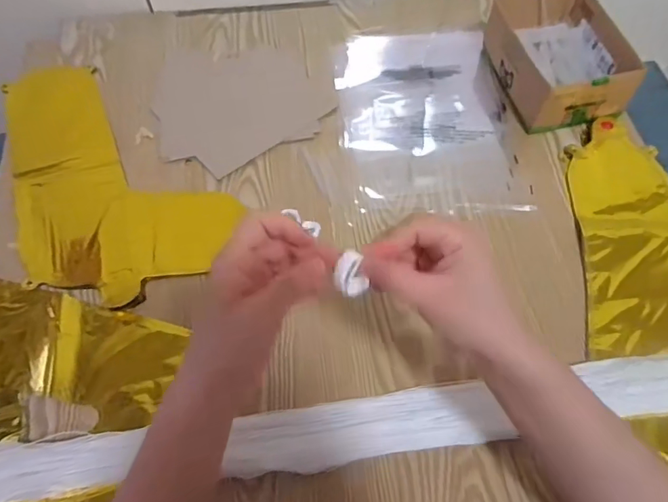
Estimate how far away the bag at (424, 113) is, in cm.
60.7
